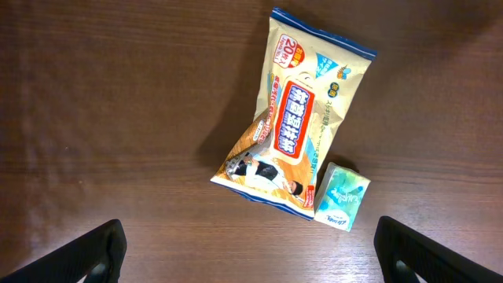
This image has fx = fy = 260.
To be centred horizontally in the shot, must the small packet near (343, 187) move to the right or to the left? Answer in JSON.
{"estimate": "left"}
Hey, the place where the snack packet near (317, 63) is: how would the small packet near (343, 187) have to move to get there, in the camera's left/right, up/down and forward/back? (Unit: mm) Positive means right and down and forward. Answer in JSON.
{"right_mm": -36, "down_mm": -149, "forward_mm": -16}
